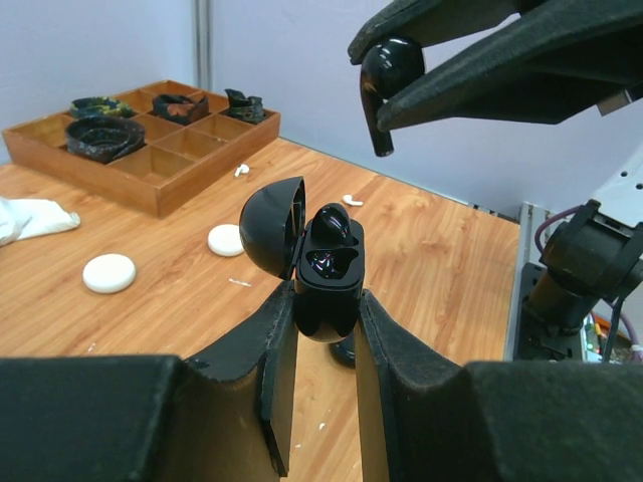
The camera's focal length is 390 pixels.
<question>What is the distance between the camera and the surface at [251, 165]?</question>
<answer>About 26.5 inches.</answer>
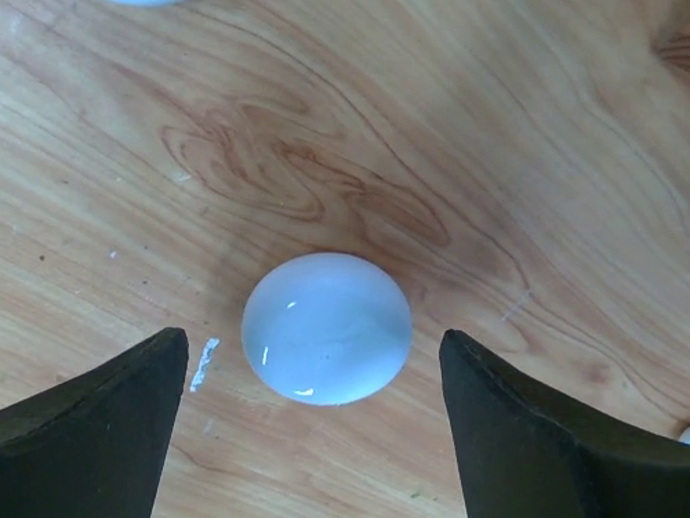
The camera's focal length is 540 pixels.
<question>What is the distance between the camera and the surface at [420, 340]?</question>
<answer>About 6.9 inches.</answer>
